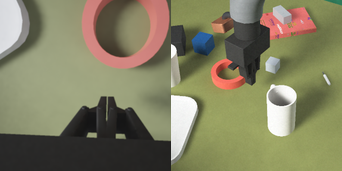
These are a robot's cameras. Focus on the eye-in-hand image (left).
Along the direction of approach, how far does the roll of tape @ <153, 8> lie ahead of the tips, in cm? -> 2.8 cm more.
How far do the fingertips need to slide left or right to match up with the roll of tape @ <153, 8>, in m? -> Something like 0.053 m right.
